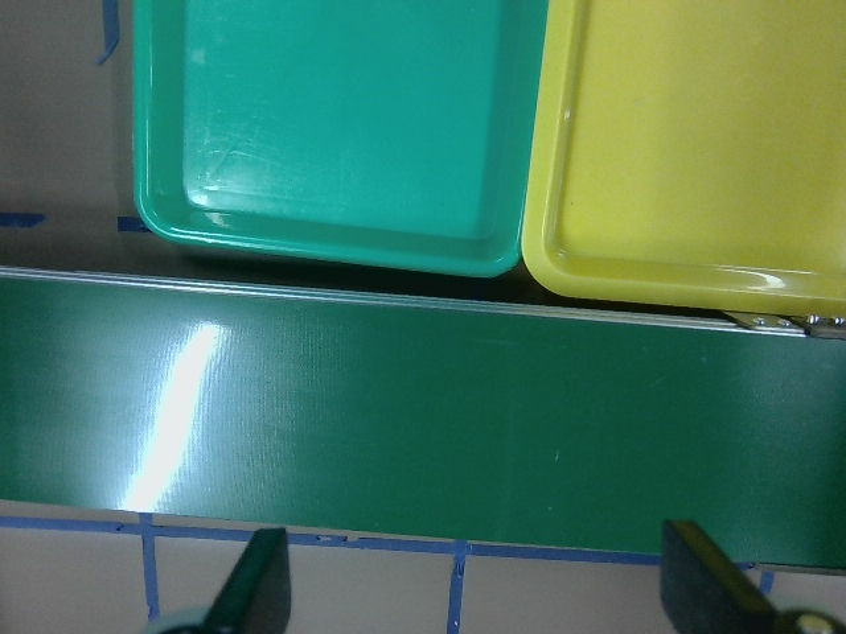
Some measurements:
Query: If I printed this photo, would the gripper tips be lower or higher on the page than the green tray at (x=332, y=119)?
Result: lower
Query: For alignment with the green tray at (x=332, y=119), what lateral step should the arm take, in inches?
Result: left 2.9 in
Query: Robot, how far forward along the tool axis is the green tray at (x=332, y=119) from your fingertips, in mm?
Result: roughly 253 mm
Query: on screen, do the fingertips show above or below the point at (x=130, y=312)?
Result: below
